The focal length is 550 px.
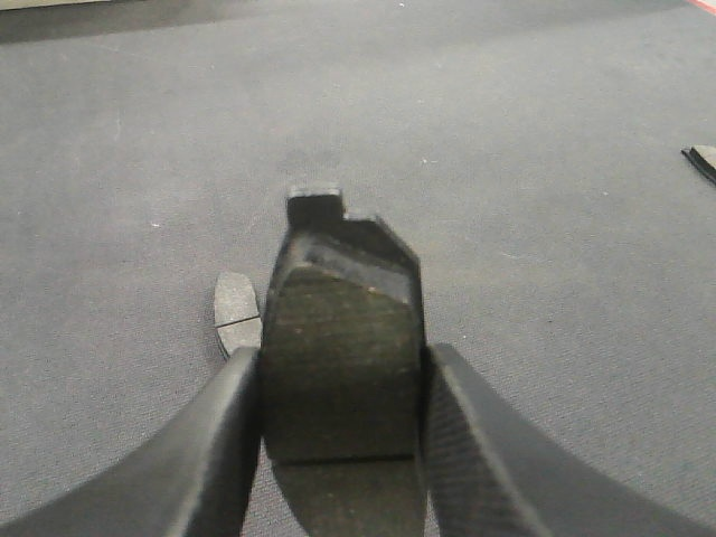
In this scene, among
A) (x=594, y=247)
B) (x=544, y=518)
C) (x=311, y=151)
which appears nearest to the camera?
(x=544, y=518)

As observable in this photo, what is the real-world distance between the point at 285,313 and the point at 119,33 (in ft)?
2.67

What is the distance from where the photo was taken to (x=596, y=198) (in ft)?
1.77

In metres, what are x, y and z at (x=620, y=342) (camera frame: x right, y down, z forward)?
(0.210, 0.075, 0.421)

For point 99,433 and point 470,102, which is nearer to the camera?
point 99,433

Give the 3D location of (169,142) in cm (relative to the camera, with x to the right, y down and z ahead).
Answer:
(-18.8, -11.1, 60.1)

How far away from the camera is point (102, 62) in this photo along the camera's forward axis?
73.3 cm

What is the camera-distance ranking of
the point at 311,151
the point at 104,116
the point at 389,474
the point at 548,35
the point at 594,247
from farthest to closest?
the point at 548,35, the point at 104,116, the point at 311,151, the point at 594,247, the point at 389,474

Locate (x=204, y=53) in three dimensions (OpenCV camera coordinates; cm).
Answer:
(-18.9, -26.1, 75.6)

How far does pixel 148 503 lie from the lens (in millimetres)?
68

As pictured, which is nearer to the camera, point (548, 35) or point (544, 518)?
point (544, 518)

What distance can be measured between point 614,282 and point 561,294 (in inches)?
2.00

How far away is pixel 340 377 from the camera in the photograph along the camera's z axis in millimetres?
114

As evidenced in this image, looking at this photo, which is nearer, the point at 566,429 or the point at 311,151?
the point at 566,429

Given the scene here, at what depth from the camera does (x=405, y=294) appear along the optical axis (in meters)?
0.11

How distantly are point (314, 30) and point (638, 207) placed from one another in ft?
1.68

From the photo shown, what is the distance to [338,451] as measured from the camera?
0.388 feet

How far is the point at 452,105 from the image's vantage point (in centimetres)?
66.5

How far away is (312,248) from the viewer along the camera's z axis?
116 mm

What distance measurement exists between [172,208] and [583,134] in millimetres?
451

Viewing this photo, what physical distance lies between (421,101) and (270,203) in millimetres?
256

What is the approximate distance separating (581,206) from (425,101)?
0.23 meters

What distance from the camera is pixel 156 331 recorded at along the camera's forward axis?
1.383 ft
